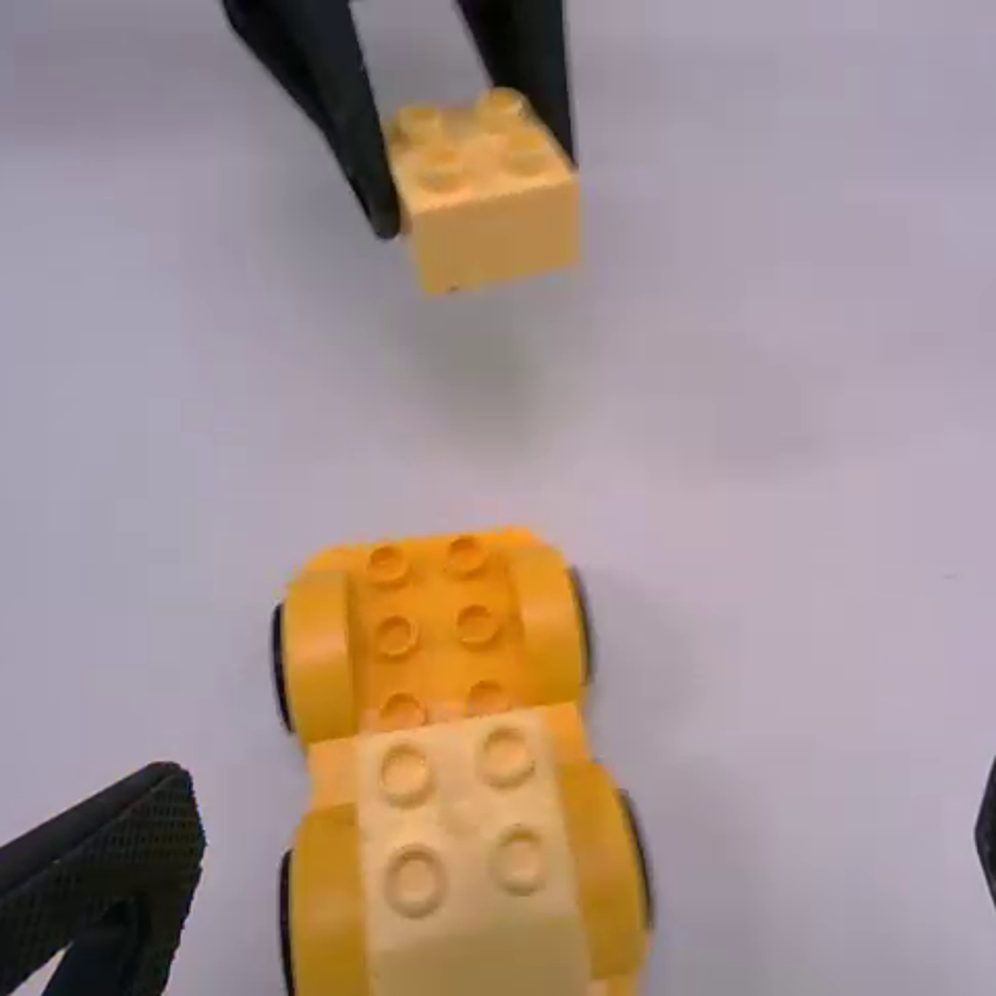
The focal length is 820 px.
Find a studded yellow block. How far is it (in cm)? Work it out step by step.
Pixel: (484, 177)
Opposite edges: (400, 204), (571, 170)
Apparent span = √((571 - 400)² + (204 - 170)²) = 174 px
Physical span ≈ 3.1 cm
Distance = focal length · physical span / apparent span = 820 · 3.1 / 174 = 14.6 cm
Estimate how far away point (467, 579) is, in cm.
16.8
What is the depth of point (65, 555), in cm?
18.5
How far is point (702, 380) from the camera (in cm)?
23.7
